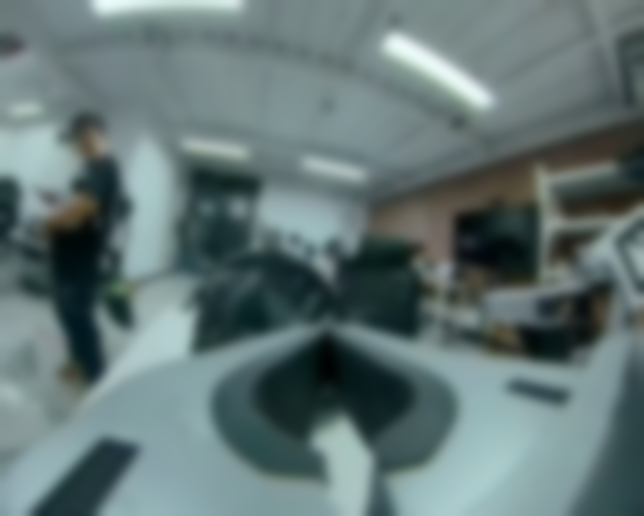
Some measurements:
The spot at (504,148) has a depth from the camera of 6.4 feet.
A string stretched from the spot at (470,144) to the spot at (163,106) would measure 15.4 feet.
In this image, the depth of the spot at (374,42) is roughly 3.8 feet.
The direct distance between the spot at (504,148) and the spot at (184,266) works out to 21.0 feet.
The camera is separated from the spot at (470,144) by 7.1 feet.
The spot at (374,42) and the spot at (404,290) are 6.7 feet apart.
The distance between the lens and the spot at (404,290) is 3.4 feet.
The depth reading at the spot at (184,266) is 13.9 feet.
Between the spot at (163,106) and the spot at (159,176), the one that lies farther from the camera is the spot at (159,176).
